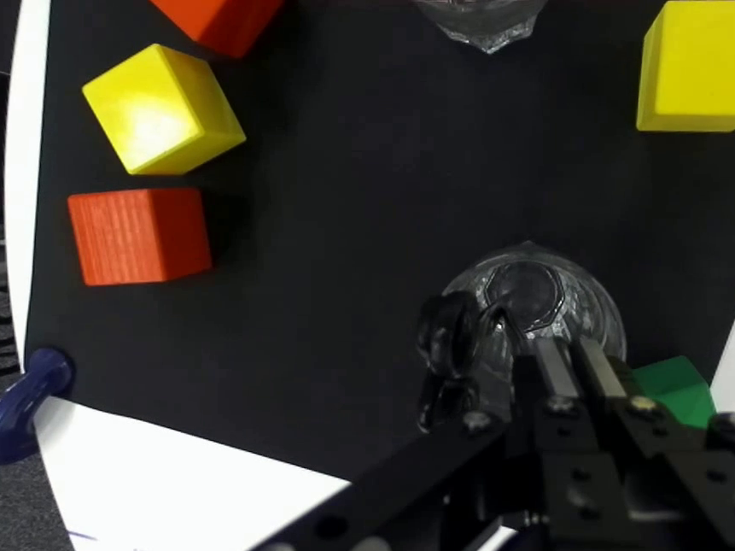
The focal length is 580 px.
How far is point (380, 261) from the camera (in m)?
0.354
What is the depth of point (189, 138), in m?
0.301
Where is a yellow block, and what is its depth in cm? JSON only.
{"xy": [159, 103], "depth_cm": 29.8}
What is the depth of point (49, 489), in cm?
130.9
